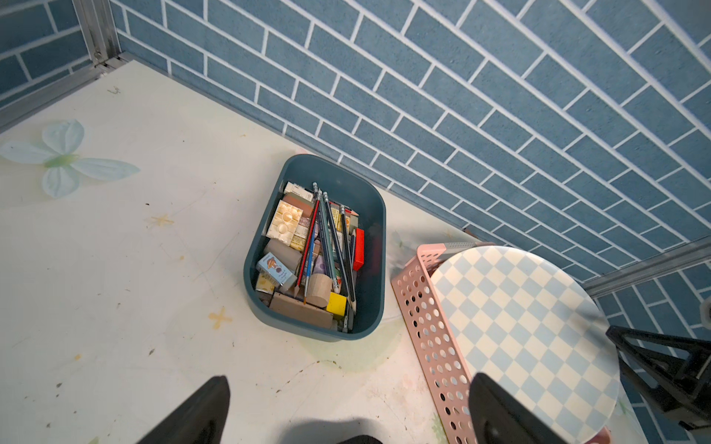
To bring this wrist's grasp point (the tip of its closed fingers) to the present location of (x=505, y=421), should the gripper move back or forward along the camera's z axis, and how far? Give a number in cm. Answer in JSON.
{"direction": "back", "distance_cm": 2.7}

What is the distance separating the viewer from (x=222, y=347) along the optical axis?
265mm

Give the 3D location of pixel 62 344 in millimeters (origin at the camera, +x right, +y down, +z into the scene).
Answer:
(-250, 87, 216)

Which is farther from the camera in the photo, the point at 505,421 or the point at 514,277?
the point at 514,277

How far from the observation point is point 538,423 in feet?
0.21

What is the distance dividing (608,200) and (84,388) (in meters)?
0.81

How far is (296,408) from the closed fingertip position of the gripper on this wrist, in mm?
217

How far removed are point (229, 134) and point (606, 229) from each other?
79.1 centimetres

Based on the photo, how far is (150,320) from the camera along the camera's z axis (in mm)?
251

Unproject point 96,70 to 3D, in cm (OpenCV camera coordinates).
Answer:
(-38.5, -24.0, 38.1)

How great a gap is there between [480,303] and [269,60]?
19.60 inches

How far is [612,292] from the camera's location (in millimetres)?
632

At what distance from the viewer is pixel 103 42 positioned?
417mm

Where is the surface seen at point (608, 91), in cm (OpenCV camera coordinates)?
(38.0, -19.9, 36.3)

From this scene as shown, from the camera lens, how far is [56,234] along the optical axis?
254 mm

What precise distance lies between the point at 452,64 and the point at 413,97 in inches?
2.66

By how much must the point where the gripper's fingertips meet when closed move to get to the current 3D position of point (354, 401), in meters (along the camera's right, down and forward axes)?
(0.008, 0.132, 0.200)

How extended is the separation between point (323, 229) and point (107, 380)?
0.26 meters

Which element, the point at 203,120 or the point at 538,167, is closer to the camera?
the point at 203,120

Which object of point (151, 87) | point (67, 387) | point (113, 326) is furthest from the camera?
point (151, 87)

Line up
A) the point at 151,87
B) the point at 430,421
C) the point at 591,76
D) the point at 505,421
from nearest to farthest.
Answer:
the point at 505,421
the point at 430,421
the point at 591,76
the point at 151,87

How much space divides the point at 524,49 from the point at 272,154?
0.41 metres

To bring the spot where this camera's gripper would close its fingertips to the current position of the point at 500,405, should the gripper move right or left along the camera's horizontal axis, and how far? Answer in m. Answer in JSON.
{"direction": "right", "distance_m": 0.044}

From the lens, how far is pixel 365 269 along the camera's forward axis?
362mm

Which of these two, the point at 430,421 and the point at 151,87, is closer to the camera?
the point at 430,421

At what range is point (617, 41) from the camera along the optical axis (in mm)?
324

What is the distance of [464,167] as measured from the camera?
491 mm
